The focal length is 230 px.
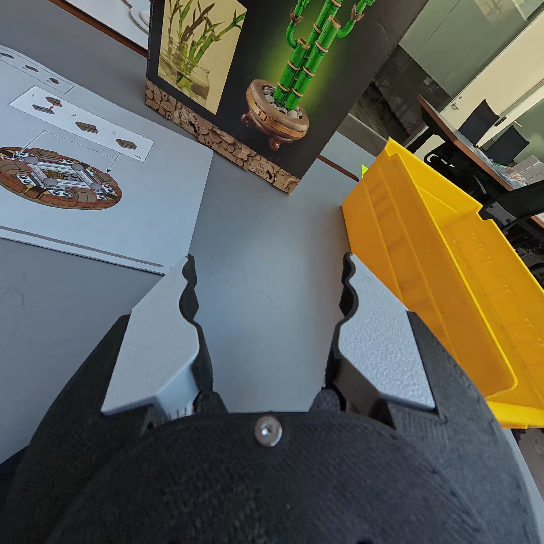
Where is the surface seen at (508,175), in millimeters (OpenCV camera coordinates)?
(1980, -805, 1911)

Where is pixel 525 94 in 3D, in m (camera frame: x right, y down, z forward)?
(3.877, -2.723, 3.496)

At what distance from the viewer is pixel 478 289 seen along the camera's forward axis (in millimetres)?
322

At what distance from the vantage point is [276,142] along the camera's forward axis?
251 millimetres

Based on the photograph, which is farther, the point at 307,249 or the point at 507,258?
the point at 507,258

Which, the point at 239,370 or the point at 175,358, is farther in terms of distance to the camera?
the point at 239,370

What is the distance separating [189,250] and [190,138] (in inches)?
6.05

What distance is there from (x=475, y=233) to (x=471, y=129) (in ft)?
9.866

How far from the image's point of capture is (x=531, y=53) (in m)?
3.102

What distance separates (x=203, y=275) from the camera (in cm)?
18.3

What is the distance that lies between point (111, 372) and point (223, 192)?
209 mm

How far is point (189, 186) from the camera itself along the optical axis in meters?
0.222

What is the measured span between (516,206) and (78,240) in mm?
2607

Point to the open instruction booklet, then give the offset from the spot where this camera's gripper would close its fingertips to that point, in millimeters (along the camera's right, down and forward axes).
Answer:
[97, 188], offset (-133, -51, 22)

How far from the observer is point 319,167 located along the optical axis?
1.269 ft

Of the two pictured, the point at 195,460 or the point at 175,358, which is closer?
the point at 195,460

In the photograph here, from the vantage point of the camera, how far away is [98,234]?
0.159 metres

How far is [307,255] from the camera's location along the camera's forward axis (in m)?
0.259
